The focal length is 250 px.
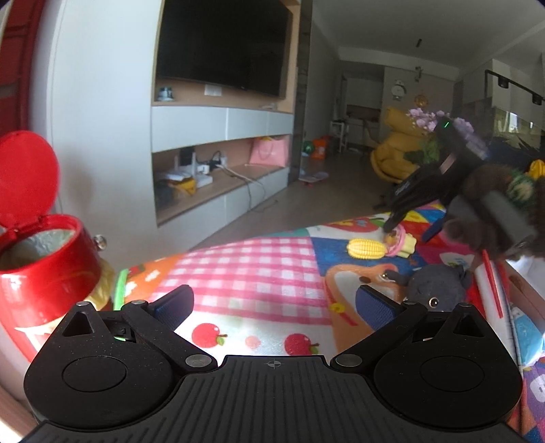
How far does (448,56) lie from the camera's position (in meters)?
3.163

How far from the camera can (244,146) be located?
213.8 centimetres

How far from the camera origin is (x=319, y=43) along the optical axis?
334.8 cm

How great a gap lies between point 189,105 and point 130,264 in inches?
29.78

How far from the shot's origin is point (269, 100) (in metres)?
2.058

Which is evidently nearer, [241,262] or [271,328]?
[271,328]

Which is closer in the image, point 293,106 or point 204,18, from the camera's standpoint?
point 204,18

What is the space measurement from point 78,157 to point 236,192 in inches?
42.16

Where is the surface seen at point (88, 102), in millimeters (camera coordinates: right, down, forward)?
(-595, -393, 585)

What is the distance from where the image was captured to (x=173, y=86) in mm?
1096

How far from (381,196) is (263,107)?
4.892 feet

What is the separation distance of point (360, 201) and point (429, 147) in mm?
1179

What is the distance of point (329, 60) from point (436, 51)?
7.083 feet

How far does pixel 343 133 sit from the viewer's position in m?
5.274

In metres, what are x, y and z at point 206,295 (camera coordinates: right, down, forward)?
(-0.074, 0.077, 0.264)

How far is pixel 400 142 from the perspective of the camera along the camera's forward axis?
174.8cm

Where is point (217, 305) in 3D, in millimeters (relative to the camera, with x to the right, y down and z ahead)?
(-59, 84, 252)

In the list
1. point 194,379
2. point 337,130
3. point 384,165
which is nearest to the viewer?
point 194,379

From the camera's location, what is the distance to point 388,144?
6.057ft

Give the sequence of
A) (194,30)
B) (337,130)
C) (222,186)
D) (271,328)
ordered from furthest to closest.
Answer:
(337,130), (222,186), (194,30), (271,328)

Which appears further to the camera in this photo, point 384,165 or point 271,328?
point 384,165

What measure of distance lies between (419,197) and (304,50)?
2601 mm

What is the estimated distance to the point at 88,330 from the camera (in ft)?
0.241
